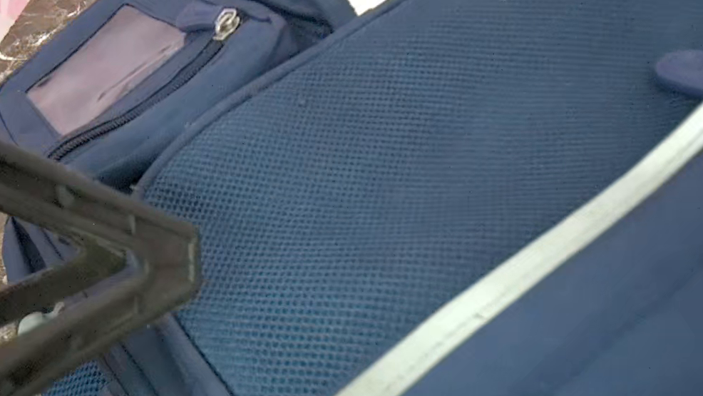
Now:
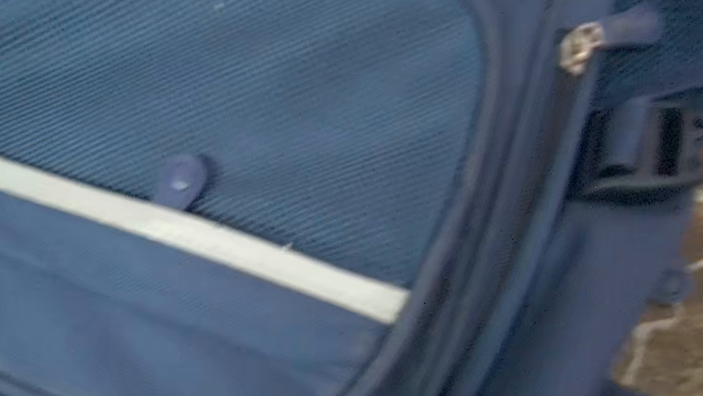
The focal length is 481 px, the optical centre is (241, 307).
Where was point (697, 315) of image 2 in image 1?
out of view
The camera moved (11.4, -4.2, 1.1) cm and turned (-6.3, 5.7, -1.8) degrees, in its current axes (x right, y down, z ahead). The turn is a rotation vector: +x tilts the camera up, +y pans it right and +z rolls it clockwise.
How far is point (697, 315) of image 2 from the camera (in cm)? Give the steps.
Match in image 1: out of view, so can't triangulate
Depth by eye: about 17.9 cm
